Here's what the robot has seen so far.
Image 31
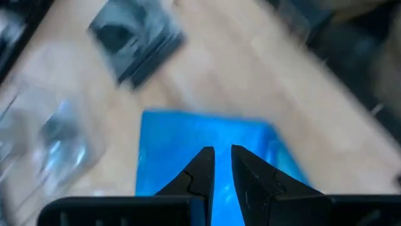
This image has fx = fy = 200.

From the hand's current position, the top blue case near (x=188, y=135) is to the left.
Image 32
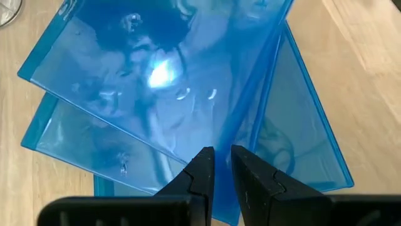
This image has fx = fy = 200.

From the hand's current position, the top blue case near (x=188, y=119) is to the left.
